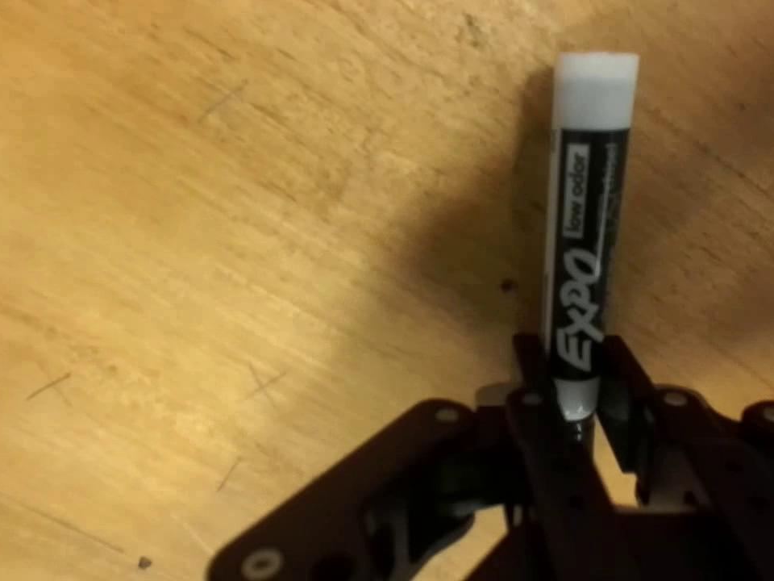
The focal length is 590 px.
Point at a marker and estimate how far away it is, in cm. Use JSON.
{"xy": [594, 75], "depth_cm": 12.7}
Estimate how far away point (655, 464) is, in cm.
12.3
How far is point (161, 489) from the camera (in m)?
0.202
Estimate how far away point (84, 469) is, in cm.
19.9
